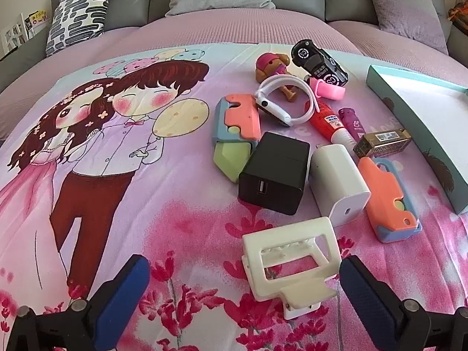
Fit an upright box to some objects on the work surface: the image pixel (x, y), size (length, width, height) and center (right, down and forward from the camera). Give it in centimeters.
white plastic hair clip: [300, 293], [5.1, 4.6, 2.7], [3.2, 5.3, 11.1] cm
black power adapter: [273, 177], [5.0, 4.0, 2.6], [3.1, -0.2, 15.9] cm

